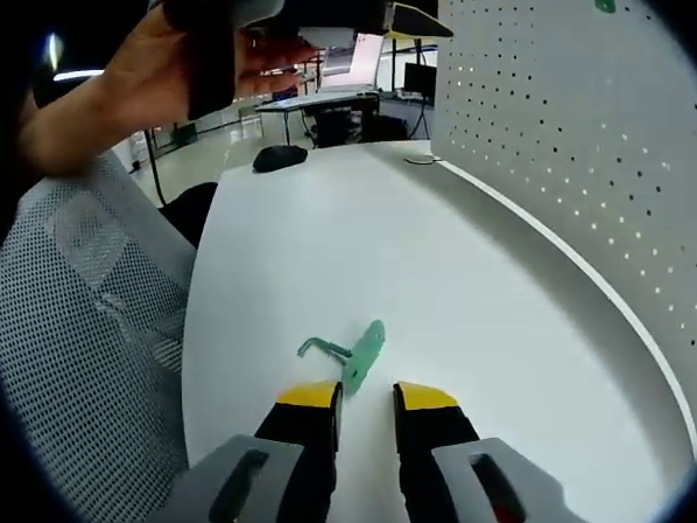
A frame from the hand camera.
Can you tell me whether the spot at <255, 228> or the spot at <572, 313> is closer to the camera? The spot at <572, 313>.
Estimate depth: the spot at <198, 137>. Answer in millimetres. 4464 mm.
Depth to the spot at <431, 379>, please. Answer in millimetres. 122 mm.
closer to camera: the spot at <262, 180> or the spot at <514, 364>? The spot at <514, 364>.
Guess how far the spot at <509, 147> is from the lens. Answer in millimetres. 240 mm.
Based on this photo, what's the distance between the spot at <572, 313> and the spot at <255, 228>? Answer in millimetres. 321 mm.
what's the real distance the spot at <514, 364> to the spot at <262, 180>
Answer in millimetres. 395 mm.
